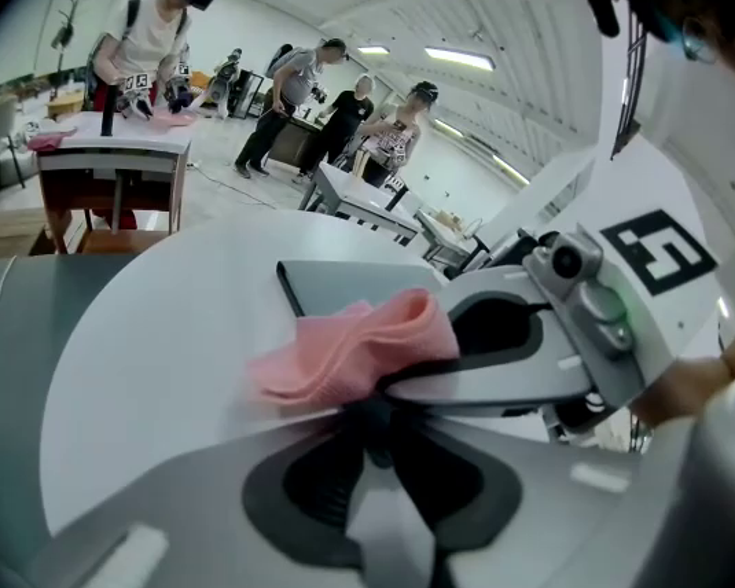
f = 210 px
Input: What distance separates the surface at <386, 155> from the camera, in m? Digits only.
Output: 1.329
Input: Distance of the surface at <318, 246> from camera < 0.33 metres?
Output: yes
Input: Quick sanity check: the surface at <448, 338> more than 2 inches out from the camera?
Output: yes
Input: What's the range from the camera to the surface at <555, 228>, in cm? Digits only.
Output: 222.6
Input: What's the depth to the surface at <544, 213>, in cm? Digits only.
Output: 356.2
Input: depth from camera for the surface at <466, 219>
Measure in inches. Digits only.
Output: 199.0
